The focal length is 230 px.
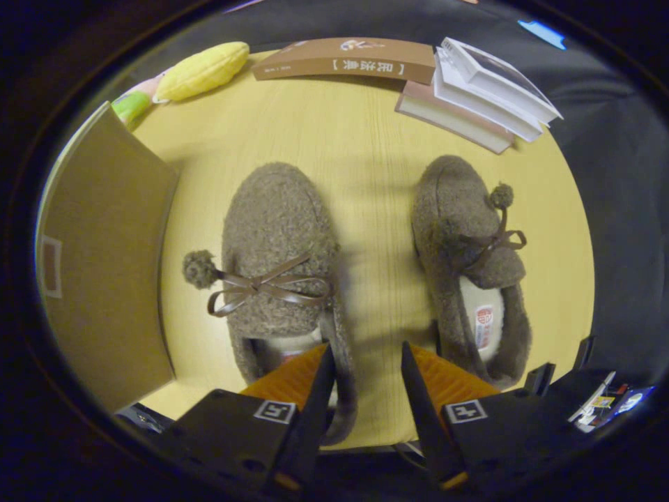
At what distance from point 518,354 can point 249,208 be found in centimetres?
23.9

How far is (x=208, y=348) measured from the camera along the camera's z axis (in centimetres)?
18.0

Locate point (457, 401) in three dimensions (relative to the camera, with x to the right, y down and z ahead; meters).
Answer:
(0.046, 0.070, 0.062)

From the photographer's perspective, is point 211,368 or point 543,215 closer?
point 211,368

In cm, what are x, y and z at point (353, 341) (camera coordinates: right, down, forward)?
(1.5, 9.3, 19.0)

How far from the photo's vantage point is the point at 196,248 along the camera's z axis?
0.196m

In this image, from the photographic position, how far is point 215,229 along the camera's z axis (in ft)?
0.658

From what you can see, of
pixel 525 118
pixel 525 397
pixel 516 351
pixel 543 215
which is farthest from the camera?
pixel 543 215

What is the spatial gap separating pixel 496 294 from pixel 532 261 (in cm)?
14.5

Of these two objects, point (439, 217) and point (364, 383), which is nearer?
point (439, 217)

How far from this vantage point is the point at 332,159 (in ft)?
0.728

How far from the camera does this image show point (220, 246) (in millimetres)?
198

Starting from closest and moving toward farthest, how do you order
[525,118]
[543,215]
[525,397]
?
[525,397], [525,118], [543,215]

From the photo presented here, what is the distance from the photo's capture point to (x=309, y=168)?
218 mm

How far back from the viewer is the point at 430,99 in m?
0.208

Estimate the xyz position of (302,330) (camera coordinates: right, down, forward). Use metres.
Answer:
(-0.019, 0.050, 0.121)

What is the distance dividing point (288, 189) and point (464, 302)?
16.3 cm

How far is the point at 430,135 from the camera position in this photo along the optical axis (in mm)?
239

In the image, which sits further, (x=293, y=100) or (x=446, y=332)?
(x=293, y=100)

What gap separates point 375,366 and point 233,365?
13.8 cm

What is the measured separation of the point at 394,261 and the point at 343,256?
0.154ft

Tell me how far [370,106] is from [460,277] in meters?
0.267

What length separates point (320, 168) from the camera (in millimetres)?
219
